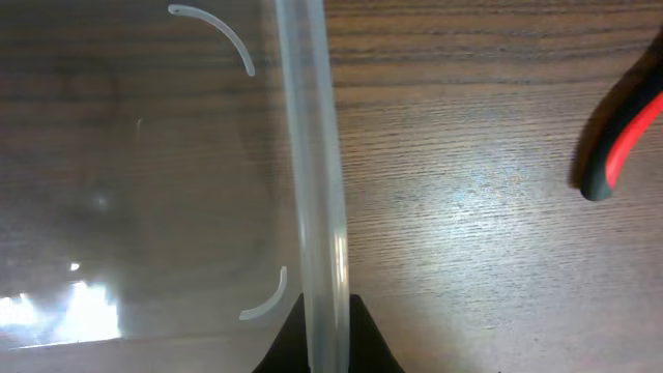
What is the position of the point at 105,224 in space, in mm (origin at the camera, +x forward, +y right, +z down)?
(164, -110, 19)

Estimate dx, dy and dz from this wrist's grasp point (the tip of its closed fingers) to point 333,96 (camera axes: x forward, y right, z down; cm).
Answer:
(5.3, 0.2, -7.4)

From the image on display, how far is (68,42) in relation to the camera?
13.0cm

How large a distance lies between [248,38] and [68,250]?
0.14 m

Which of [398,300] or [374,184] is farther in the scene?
[398,300]

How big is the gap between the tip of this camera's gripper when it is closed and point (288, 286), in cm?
10.4

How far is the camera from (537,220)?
18.9 centimetres

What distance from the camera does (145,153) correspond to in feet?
0.50

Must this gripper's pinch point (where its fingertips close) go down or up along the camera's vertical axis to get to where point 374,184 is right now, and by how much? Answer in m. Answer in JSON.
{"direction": "up", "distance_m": 0.035}

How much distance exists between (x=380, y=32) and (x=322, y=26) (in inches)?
0.96

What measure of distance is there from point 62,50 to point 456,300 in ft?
0.78

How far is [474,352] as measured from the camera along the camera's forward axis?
235 millimetres

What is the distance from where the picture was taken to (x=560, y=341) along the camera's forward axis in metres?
0.24

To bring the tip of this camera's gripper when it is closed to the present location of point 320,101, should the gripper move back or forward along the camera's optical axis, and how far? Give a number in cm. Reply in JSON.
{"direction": "forward", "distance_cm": 5.4}

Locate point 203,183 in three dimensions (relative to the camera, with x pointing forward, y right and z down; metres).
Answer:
(0.160, -0.059, -0.001)

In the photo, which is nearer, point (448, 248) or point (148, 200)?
point (148, 200)

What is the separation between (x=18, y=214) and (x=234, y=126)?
11.3 centimetres

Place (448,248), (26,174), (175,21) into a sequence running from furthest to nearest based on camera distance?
(448,248)
(26,174)
(175,21)

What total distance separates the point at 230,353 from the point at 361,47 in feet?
0.65

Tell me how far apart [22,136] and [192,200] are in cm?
7.4

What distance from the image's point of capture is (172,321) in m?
0.20

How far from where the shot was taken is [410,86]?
149 mm

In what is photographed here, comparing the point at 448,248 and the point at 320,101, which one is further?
the point at 448,248

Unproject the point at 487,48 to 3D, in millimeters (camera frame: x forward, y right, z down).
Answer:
(145, 69, -60)

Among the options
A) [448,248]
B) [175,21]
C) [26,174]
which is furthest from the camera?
[448,248]

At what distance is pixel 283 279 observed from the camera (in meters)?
0.19

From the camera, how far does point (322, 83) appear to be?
145 mm
